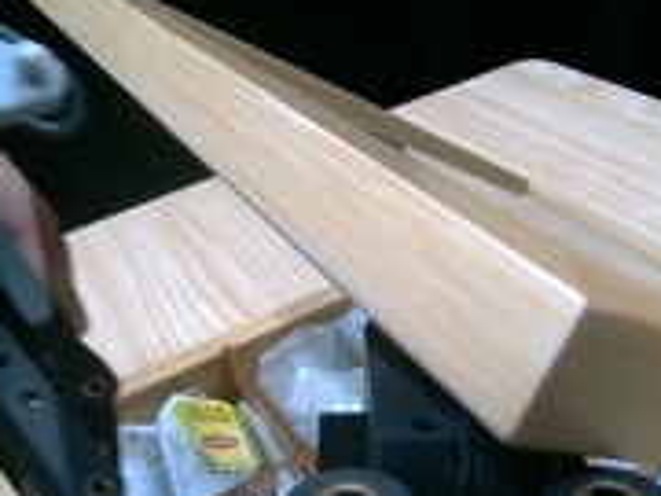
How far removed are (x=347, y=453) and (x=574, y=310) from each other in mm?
37

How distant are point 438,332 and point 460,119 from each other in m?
0.561

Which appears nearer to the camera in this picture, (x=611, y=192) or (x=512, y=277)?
(x=512, y=277)

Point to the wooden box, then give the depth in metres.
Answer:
(196,365), 0.305 metres

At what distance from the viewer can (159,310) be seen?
47.0 centimetres

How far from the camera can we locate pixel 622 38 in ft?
5.334

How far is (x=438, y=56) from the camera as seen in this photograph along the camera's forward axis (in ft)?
4.615

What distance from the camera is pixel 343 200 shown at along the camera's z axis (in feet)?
0.300

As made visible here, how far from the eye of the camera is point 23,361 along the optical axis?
161 mm

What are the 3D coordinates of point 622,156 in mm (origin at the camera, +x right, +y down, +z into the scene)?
(196, -61, 531)

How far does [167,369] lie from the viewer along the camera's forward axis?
306 millimetres

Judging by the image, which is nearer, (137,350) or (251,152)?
(251,152)

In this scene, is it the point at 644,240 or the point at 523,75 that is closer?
the point at 644,240

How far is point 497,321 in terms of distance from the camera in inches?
2.78

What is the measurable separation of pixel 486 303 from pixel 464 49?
4.657 ft

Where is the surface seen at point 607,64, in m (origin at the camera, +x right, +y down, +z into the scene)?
(0.564, -0.371, 1.625)

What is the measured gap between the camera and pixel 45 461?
151 mm

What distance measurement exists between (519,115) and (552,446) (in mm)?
562
